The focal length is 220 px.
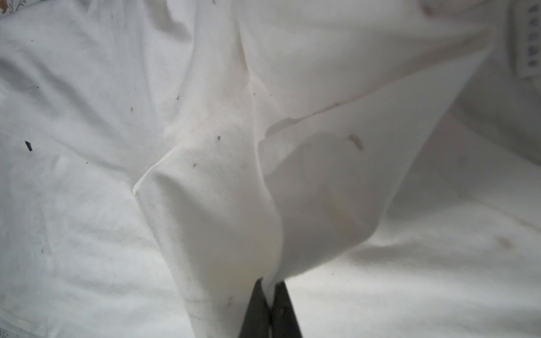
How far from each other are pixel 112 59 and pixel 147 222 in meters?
0.13

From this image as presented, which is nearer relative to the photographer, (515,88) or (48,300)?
(515,88)

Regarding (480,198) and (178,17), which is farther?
(178,17)

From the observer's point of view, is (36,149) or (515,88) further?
(36,149)

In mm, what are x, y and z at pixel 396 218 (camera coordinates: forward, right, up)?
(120, 68, -25)

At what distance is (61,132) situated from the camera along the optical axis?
209mm

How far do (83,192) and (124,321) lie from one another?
0.12 meters

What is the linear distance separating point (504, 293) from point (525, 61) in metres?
0.10

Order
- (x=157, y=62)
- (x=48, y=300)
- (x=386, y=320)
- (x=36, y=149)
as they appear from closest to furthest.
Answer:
(x=386, y=320), (x=157, y=62), (x=36, y=149), (x=48, y=300)

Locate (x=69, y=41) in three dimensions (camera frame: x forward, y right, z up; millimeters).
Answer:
(196, -177, 106)

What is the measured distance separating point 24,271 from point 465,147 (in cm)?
46.1

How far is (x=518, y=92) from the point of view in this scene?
9.6 centimetres

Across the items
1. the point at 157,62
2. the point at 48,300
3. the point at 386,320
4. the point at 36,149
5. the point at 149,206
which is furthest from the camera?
the point at 48,300

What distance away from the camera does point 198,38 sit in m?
0.13

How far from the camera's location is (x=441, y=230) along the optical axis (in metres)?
0.11

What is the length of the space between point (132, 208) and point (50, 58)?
0.16 m

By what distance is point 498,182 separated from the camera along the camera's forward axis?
10.2 centimetres

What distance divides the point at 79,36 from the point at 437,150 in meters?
0.28

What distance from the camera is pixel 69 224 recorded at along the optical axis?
0.767 feet

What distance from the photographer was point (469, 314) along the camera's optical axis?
0.11 metres

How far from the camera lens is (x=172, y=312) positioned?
19.4 cm

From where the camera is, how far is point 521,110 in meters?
0.10

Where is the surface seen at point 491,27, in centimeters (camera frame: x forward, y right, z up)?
(9.5, 9.6, 5.8)
